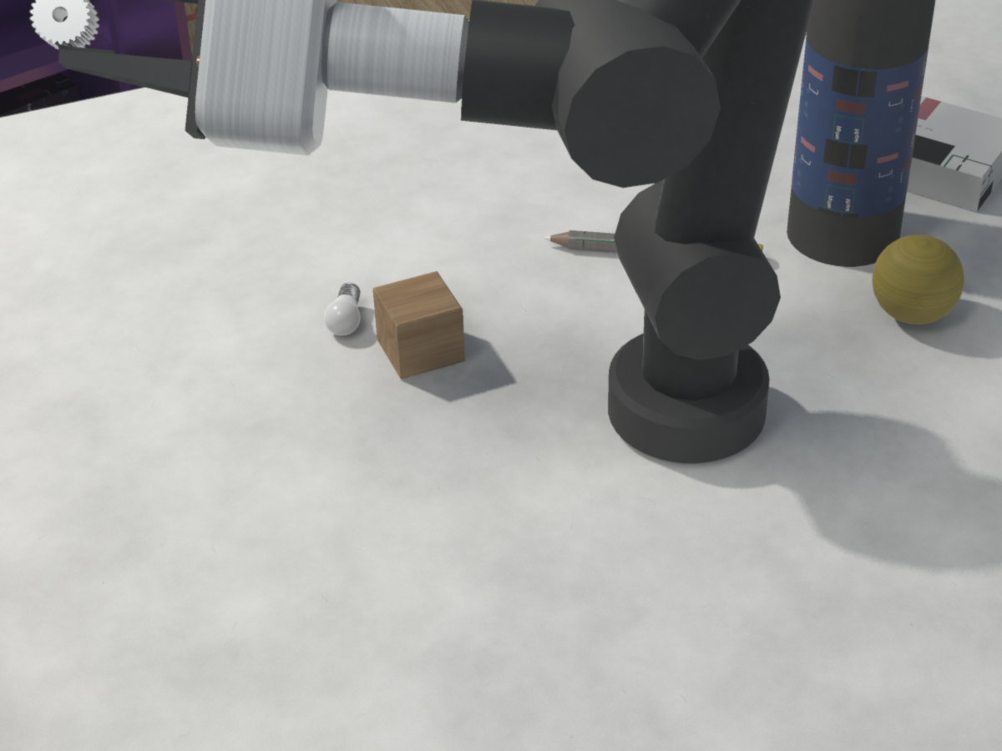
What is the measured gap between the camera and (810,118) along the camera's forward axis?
1130mm

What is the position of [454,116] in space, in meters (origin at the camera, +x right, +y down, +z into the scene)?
(-0.035, -0.195, 1.336)

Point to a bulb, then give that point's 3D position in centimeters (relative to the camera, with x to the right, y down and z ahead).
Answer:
(344, 310), at (-9.9, -4.1, 112.0)

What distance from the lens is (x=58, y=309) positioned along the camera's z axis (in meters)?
1.162

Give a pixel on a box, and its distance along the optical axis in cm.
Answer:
(955,154), 122.7 cm

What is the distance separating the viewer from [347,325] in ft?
3.677

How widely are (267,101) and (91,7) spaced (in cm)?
10.1

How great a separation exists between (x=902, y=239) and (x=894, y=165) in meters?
0.055

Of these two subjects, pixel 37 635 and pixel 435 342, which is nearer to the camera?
pixel 37 635

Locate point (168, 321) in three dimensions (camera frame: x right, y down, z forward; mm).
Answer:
(-216, -35, 1149)

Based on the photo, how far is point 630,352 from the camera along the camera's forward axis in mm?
1060

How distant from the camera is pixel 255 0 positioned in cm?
78.6

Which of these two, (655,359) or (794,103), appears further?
(794,103)

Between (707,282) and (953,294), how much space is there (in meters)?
0.223

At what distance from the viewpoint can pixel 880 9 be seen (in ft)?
3.475

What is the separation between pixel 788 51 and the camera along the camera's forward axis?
2.925ft

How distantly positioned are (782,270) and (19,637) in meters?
0.544

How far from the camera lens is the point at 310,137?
0.798m

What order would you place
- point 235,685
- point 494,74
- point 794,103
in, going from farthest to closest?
1. point 794,103
2. point 235,685
3. point 494,74
